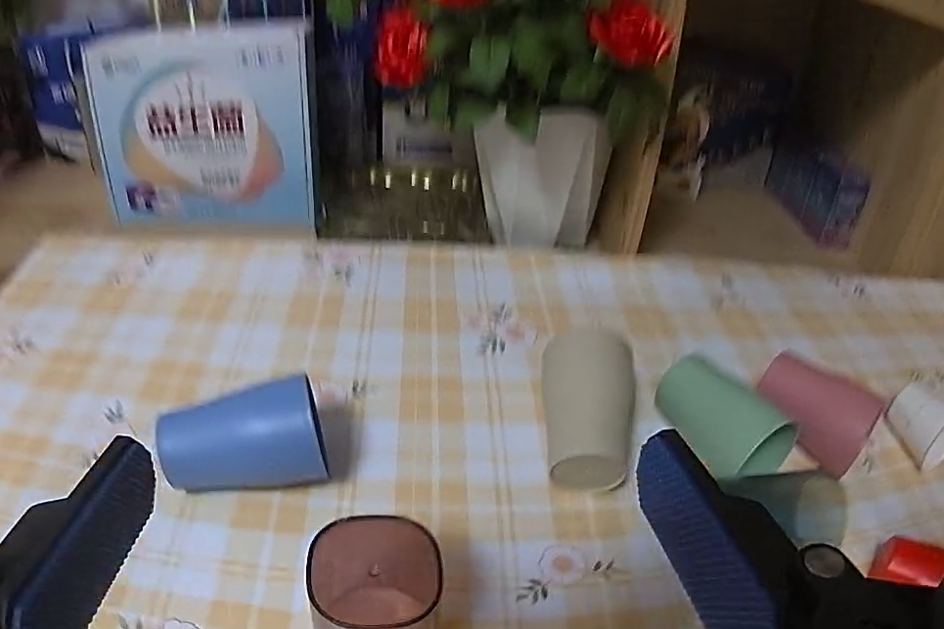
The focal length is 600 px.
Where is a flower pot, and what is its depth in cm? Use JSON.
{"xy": [540, 186], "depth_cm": 60.9}
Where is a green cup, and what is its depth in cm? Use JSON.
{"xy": [725, 420], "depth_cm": 36.0}
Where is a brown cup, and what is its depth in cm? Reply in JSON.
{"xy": [377, 574], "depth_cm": 25.0}
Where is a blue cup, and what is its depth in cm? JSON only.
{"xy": [257, 437], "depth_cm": 35.2}
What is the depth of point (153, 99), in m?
0.646
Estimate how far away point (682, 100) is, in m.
0.732
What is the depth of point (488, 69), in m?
0.458
